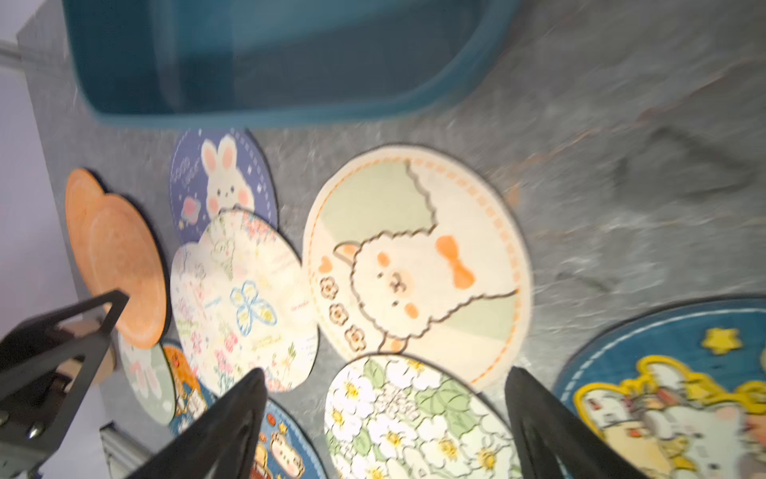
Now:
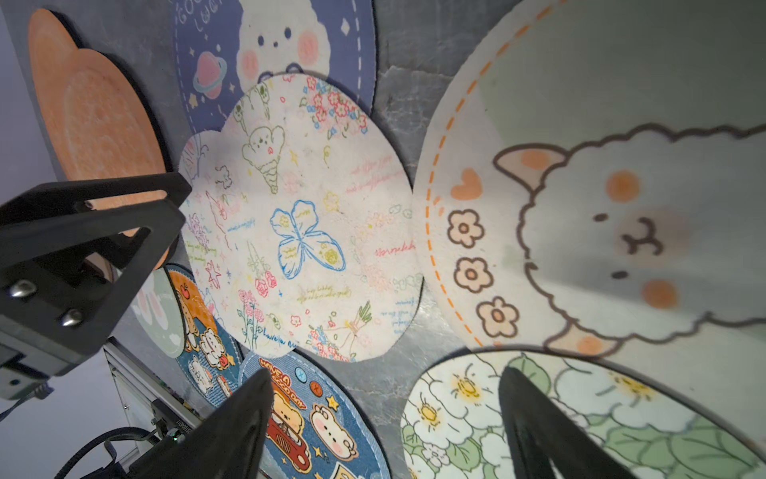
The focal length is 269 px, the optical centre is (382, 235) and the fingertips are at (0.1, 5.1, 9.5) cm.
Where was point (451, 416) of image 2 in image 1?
[349, 414]
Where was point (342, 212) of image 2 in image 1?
[270, 286]
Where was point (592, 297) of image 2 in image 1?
[389, 317]
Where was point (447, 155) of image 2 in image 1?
[314, 250]
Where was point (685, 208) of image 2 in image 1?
[406, 267]
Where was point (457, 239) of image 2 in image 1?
[327, 294]
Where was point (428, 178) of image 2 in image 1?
[307, 262]
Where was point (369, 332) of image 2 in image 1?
[296, 364]
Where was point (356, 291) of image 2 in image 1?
[284, 337]
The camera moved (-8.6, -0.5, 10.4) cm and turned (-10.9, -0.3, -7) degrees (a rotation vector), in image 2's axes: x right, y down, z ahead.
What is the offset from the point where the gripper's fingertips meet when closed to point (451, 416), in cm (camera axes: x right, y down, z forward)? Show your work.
Match in image 1: (349, 414)
Lens distortion: small
Corrected for the turn = (349, 414) rotated by (10.9, 0.3, 7) degrees = (337, 343)
Disparity in x = 337 - 451 = -114 px
Pixels from centre = 337 - 382 = -45 px
Depth = (focal length * move right - pixels from centre * move ahead) / disparity = (269 * (-8.6) - (-45) * 10.4) / (-114) = (-2313.4 - (-468)) / (-114) = -1845.4 / (-114) = 16.2 cm
Right of the camera ≈ 4.1 cm
Down from the camera ≈ 10.3 cm
From the fingertips = (right, down, depth) - fingertips = (4.1, 10.3, 16.2) - (0.1, 5.1, 9.5) = (4.0, 5.2, 6.7) cm
Between the fingers? no
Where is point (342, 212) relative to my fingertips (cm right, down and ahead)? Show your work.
Match in image 1: (270, 286)
Lens distortion: small
Corrected for the turn = (270, 286) rotated by (10.9, 0.3, 7) degrees = (271, 221)
Disparity in x = 271 - 342 = -71 px
Pixels from centre = 271 - 382 = -111 px
Depth = (focal length * move right - pixels from centre * move ahead) / disparity = (269 * (-8.6) - (-111) * 10.4) / (-71) = (-2313.4 - (-1154.4)) / (-71) = -1159 / (-71) = 16.3 cm
Right of the camera = (x - centre x) * depth / focal length = (342 - 382) * 16.3 / 269 = -2.4 cm
Down from the camera = (y - centre y) * depth / focal length = (212 - 235) * 16.3 / 269 = -1.4 cm
From the fingertips = (right, down, depth) - fingertips = (-2.4, -1.4, 16.3) - (0.1, 5.1, 9.5) = (-2.5, -6.5, 6.8) cm
Between the fingers? no
